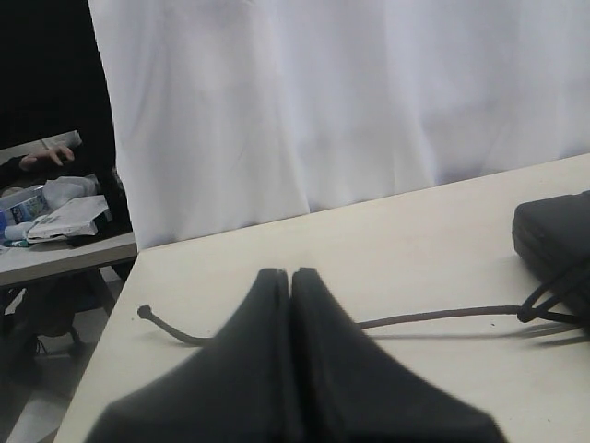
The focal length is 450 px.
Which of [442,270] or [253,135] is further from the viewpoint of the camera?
[253,135]

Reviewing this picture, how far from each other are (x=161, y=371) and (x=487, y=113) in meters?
0.557

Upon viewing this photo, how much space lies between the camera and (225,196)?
26.68 inches

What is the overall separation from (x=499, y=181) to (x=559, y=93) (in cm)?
15.1

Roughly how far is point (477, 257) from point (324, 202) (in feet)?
0.847

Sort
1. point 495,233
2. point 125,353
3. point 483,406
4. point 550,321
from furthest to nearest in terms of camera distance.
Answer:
point 495,233
point 125,353
point 550,321
point 483,406

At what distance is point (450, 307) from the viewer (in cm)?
44.4

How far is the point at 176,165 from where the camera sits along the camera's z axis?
0.649 m

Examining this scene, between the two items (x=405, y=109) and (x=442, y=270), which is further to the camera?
(x=405, y=109)

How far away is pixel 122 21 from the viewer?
56.1 cm

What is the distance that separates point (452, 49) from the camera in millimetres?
629

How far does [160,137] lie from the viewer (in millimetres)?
629

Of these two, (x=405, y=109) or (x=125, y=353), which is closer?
(x=125, y=353)

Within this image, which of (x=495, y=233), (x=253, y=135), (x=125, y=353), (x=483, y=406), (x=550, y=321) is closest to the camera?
(x=483, y=406)

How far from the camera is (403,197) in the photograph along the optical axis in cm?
69.5

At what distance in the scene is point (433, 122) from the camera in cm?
67.2

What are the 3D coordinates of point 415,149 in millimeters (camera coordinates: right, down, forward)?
(182, -77, 679)

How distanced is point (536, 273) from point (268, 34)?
16.37 inches

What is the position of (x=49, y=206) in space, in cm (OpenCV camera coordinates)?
(-55.4, 1.3, 104.0)

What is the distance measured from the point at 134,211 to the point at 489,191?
1.710 ft

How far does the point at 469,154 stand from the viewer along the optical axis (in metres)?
0.700

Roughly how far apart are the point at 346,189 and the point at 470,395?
391 mm

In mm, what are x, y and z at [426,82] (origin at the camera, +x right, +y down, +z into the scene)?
(188, -167, 645)
